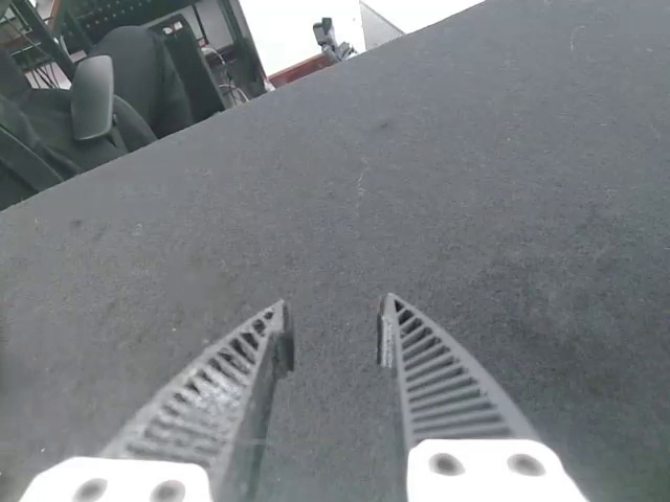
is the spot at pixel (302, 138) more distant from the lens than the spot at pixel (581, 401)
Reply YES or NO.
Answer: YES.
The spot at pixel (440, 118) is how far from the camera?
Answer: 329 mm.
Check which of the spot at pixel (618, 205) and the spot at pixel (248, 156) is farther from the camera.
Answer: The spot at pixel (248, 156).
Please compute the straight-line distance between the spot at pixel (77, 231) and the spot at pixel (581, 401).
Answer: 336 mm.
